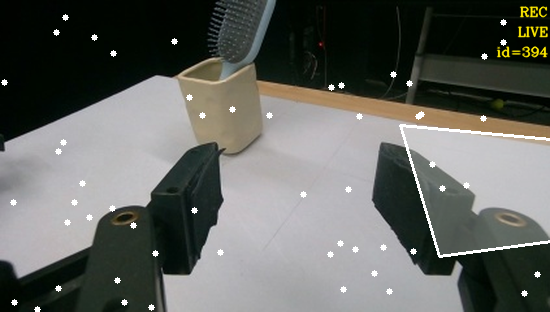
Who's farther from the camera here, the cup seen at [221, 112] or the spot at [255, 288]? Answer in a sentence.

Of the pair the cup seen at [221, 112] and the spot at [255, 288], the one farther out is the cup seen at [221, 112].

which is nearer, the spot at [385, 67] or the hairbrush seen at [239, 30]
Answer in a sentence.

Between the spot at [385, 67] and the hairbrush seen at [239, 30], the one closer to the camera is the hairbrush seen at [239, 30].

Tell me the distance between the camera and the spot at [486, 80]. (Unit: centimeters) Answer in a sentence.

Relative to the camera, the spot at [486, 80] sits at a depth of 141.6 centimetres.

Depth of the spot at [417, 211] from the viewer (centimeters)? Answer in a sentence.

Measured from the camera, the spot at [417, 211] is 7.8 centimetres away.

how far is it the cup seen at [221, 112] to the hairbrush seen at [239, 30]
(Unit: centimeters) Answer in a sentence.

The straight-line distance between the cup seen at [221, 112] and the hairbrush seen at [239, 30] is 10.4 centimetres.

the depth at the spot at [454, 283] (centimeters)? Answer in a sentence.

Seen from the camera, the spot at [454, 283] lies at a depth of 22.0 centimetres.

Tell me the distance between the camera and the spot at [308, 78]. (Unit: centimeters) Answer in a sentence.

The estimated depth of the spot at [308, 78] from the camera is 203.8 centimetres.

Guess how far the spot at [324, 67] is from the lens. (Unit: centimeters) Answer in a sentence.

The z-distance from the camera to the spot at [324, 67] is 205.0 centimetres.

